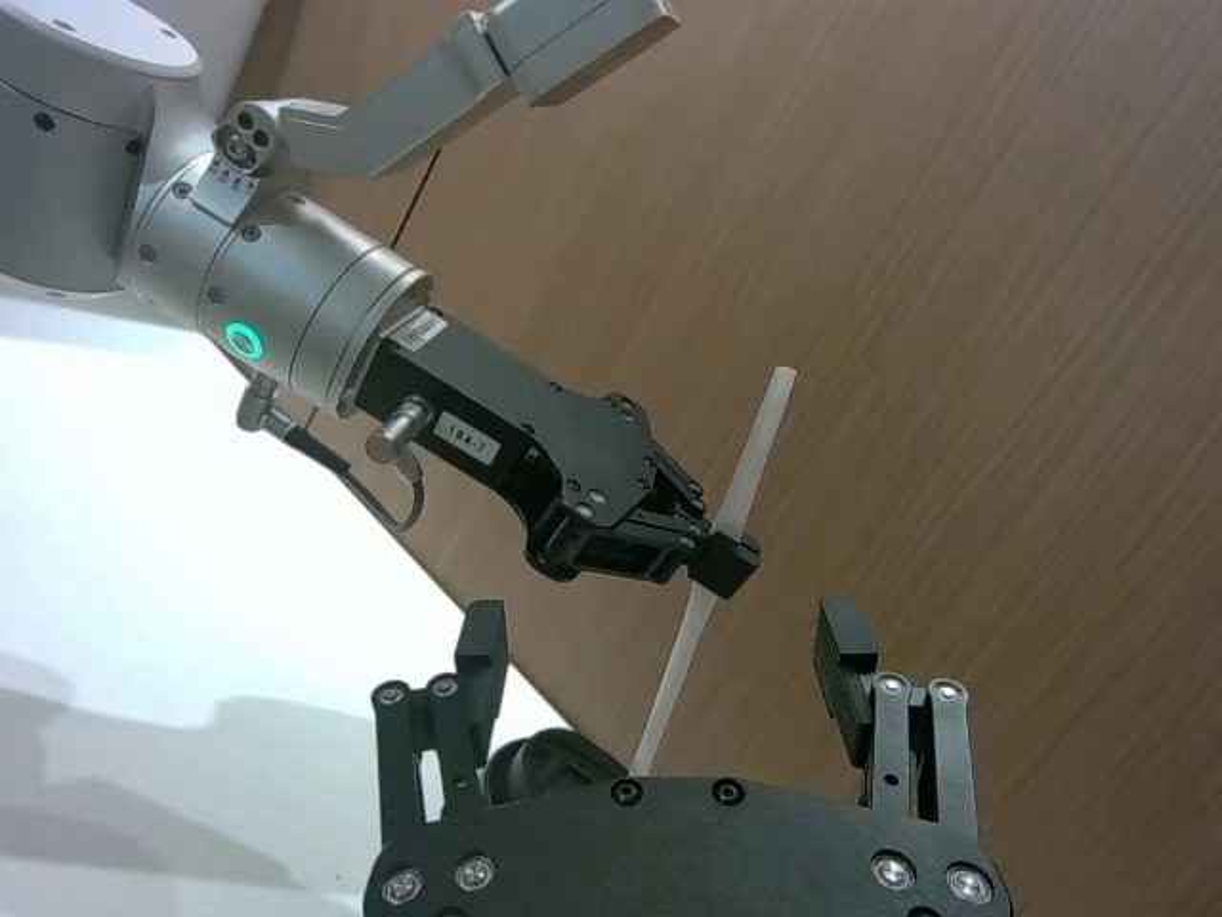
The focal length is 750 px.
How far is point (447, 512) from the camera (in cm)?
64.2
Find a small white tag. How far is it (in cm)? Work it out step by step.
Location: (461, 434)
Endpoints: (437, 421), (494, 455)
Size in pixels = sqrt((494 - 437)^2 + (455 - 421)^2) = 66 px
Physical size ≈ 2.1 cm
Distance from the camera = focal length * physical size / size in pixels = 750 * 2.1 / 66 = 23.9 cm
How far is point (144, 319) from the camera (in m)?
0.791
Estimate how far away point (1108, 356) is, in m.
0.394
